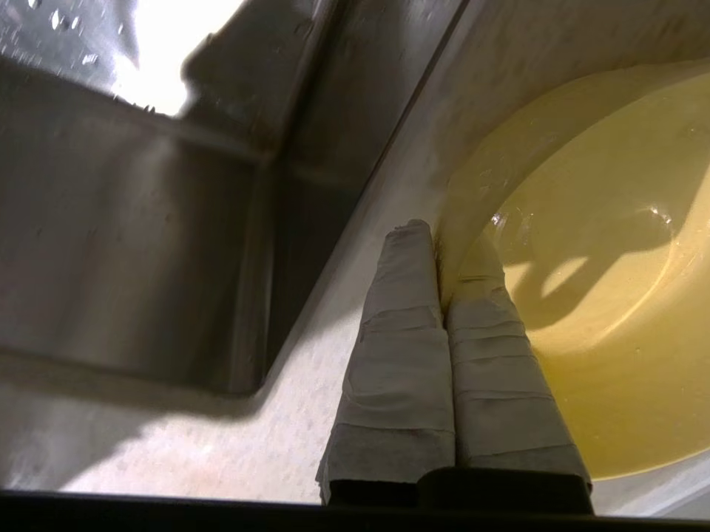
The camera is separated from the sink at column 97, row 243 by 275 millimetres.
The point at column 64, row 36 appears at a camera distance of 317 millimetres.
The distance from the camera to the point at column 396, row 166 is 153 millimetres.
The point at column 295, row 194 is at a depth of 308 millimetres.
